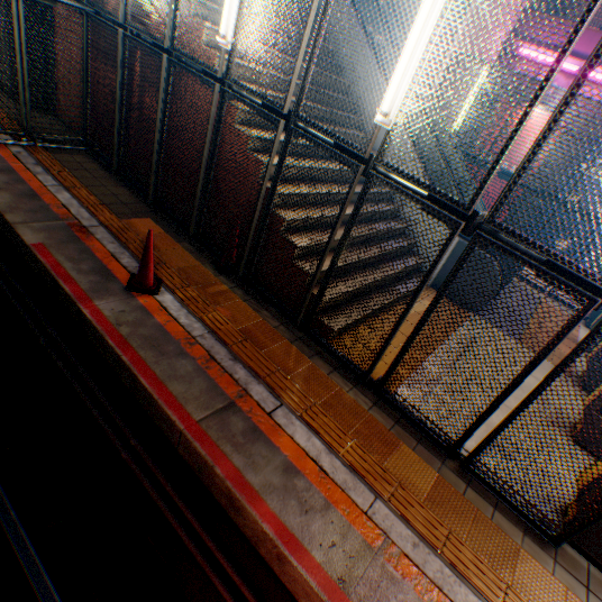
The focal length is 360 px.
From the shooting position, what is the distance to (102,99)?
7544mm

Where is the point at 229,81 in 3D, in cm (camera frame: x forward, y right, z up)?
(492, -94, 293)

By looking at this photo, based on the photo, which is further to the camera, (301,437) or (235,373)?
(235,373)

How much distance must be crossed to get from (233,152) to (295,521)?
464 centimetres

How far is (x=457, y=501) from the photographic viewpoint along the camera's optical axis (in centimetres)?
377

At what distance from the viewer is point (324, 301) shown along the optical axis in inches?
189

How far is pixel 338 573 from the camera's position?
290cm

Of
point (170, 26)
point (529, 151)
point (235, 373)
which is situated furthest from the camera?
point (170, 26)

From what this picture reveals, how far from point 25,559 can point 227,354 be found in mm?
2459

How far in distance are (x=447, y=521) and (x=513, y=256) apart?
8.95 feet

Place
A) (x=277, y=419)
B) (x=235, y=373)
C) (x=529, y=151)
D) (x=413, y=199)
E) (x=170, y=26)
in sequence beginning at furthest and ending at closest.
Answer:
(x=170, y=26) → (x=235, y=373) → (x=277, y=419) → (x=413, y=199) → (x=529, y=151)

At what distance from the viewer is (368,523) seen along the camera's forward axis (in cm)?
331

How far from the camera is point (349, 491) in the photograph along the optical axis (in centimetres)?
350

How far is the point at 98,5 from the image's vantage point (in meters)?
6.75

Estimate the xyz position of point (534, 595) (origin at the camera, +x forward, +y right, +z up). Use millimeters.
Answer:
(3194, 2189, -2768)

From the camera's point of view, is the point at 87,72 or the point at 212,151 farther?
the point at 87,72

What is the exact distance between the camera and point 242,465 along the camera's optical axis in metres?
3.40

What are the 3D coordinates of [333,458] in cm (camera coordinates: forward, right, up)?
(374, 34, -166)

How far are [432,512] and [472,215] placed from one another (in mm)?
3040

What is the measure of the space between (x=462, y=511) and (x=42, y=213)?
22.5 feet

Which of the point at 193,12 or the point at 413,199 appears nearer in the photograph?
the point at 413,199

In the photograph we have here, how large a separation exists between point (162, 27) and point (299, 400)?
6.14 m

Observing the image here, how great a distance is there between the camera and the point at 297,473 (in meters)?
3.50
